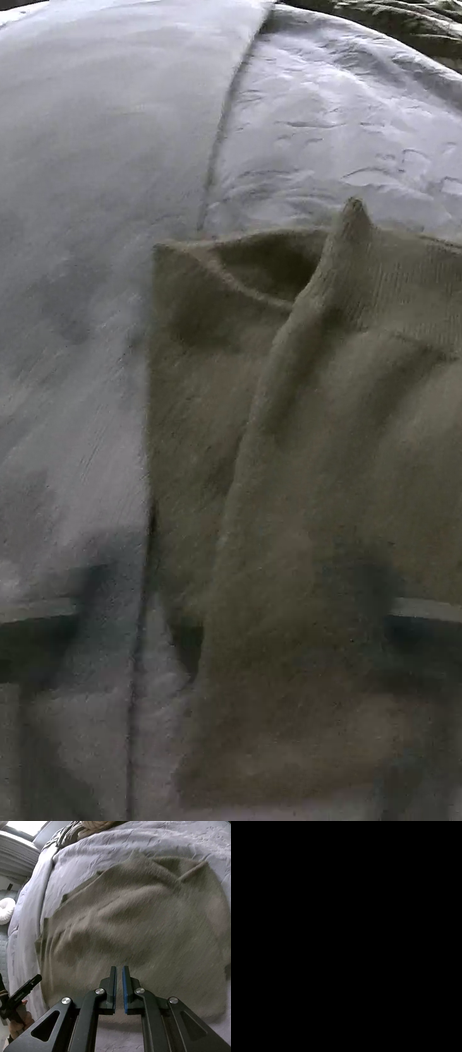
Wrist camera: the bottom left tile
i need the depth for the tan garment located at [139, 931]
Give it in cm.

15.3

camera distance: the point at [76, 974] less than the point at [79, 905]?

Yes.

Let me check the distance from the tan garment located at [139, 931] to the point at [179, 884]. Give it in cm.

9.7

Between the point at [160, 918] and the point at [163, 936], what's the distance (cm)?

2.5

